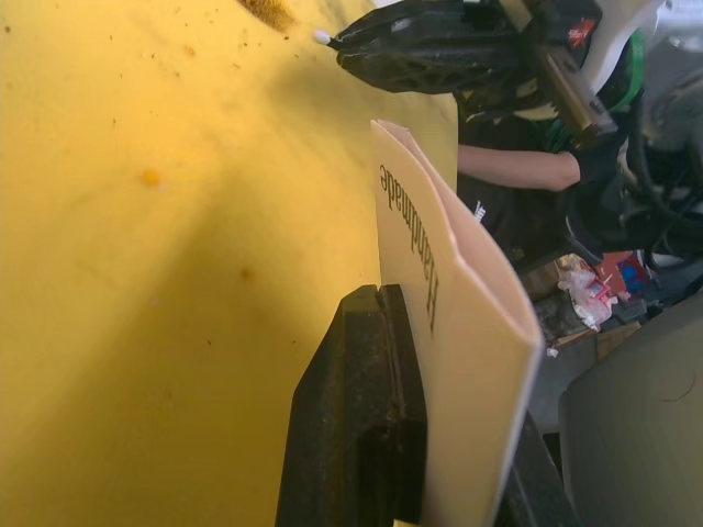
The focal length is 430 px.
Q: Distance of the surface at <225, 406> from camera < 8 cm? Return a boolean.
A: false
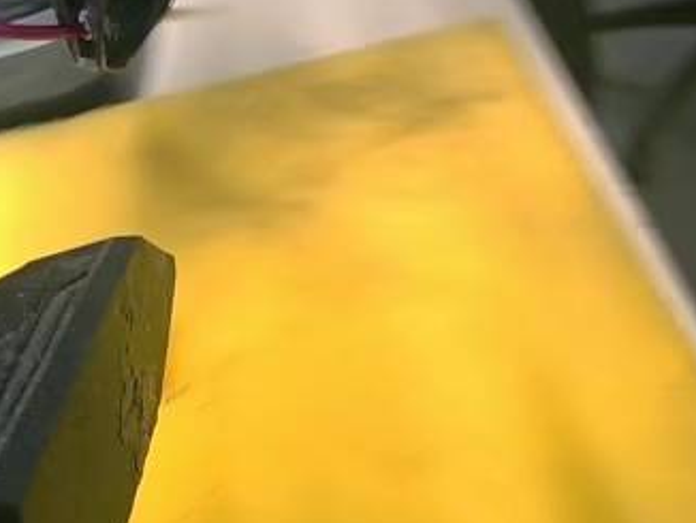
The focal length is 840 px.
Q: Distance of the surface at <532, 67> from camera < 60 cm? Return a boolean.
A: true
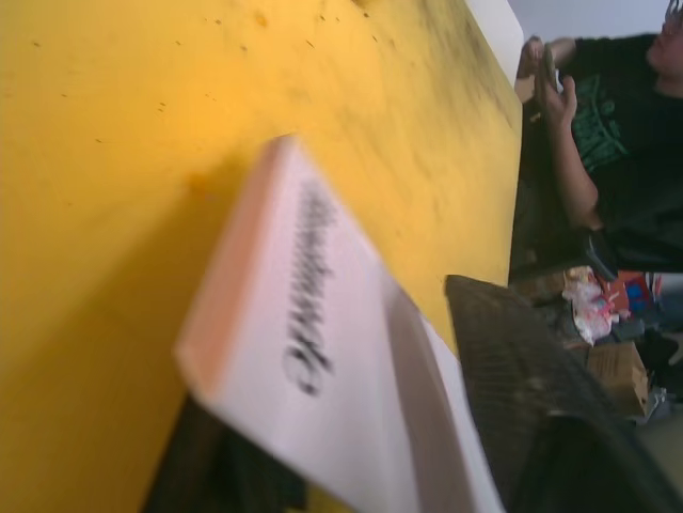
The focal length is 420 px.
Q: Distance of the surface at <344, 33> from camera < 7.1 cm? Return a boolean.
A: false
